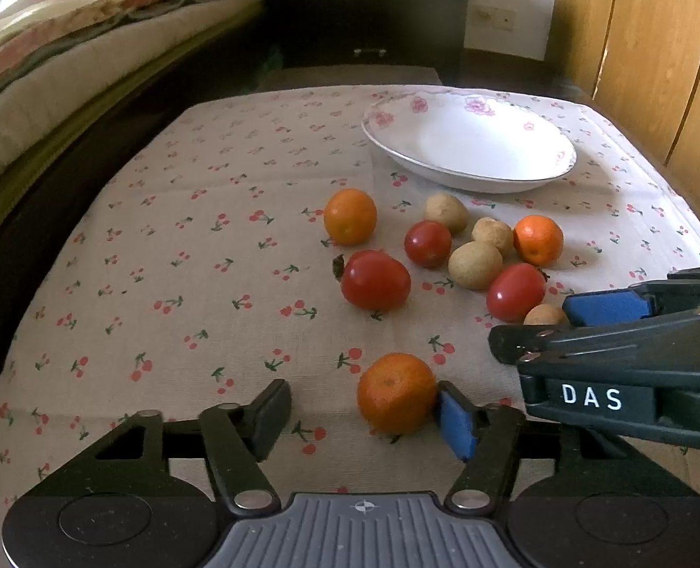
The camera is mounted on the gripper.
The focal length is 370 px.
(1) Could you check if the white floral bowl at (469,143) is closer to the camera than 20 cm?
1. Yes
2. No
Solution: 2. No
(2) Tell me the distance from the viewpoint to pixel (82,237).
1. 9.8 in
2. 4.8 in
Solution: 1. 9.8 in
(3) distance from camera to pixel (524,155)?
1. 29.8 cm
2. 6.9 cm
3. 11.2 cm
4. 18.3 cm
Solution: 1. 29.8 cm
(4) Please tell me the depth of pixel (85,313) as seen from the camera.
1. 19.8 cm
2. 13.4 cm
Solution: 1. 19.8 cm
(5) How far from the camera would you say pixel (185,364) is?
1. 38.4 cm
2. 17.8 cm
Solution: 2. 17.8 cm
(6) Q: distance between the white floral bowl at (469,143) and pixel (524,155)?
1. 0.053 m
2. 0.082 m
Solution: 1. 0.053 m
